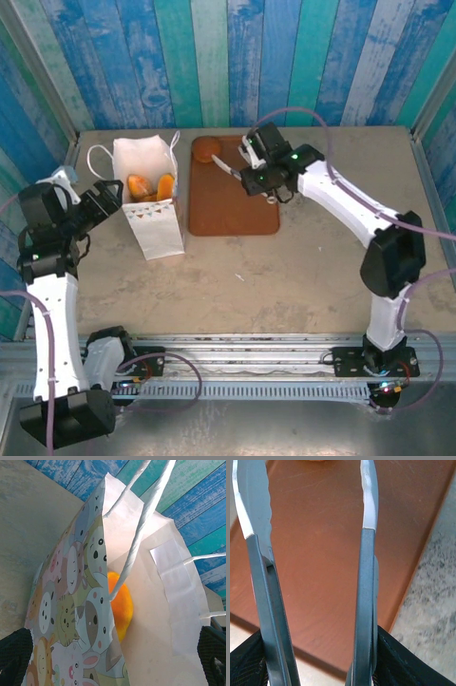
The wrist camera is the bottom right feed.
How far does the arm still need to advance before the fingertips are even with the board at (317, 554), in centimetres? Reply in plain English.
The forward offset of the board at (317, 554) from the gripper's fingertips along the gripper's pointing direction is 18.3 centimetres.
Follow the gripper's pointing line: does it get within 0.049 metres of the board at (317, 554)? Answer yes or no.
Yes
